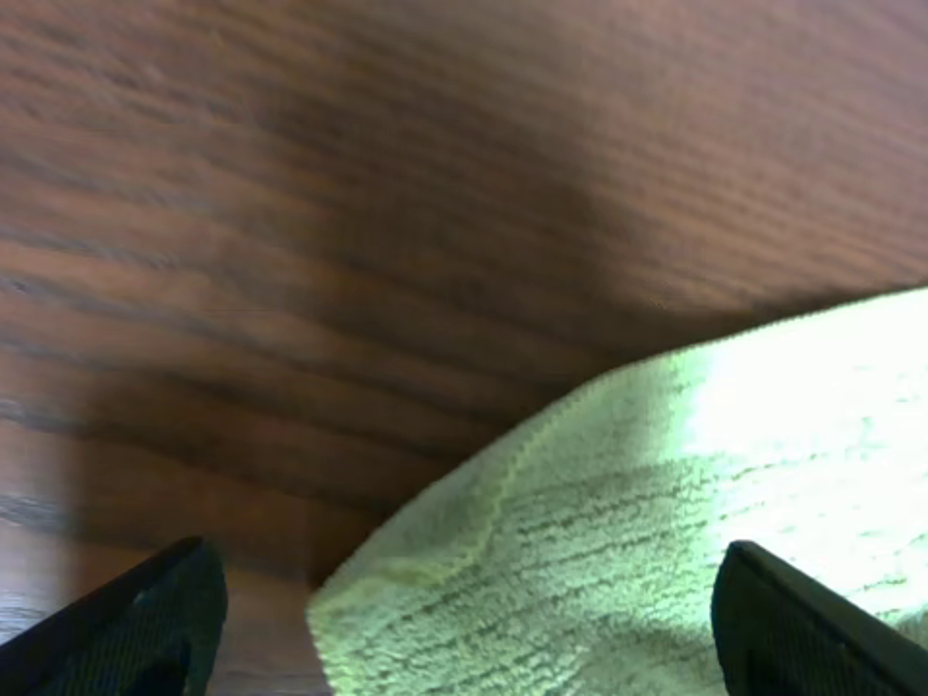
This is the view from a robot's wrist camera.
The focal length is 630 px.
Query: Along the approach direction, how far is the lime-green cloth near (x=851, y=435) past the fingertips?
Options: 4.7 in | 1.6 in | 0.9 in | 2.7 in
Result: 2.7 in
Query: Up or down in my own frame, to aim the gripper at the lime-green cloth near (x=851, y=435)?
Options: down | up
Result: down
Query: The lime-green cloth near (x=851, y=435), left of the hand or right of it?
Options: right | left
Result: right
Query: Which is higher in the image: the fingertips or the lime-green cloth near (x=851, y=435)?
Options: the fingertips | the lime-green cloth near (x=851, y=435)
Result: the lime-green cloth near (x=851, y=435)
